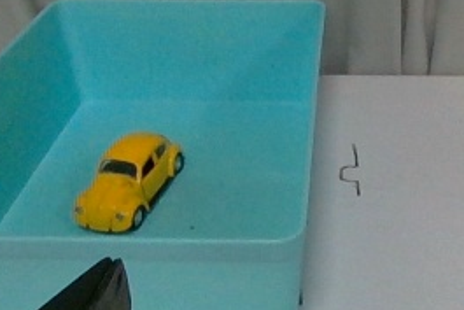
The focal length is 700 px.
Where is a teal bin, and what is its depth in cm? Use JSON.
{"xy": [207, 303], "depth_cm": 35.8}
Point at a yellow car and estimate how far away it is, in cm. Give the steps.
Position in the image: (130, 183)
Opposite edges: (100, 165), (153, 202)
Span in pixels = sqrt((153 - 100)^2 + (202 - 165)^2) = 65 px
Actual span: about 4.5 cm
Depth = focal length * actual span / span in pixels = 700 * 4.5 / 65 = 48.5 cm
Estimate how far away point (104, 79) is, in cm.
62.2
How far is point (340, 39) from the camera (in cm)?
62.6
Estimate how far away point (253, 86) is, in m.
0.62
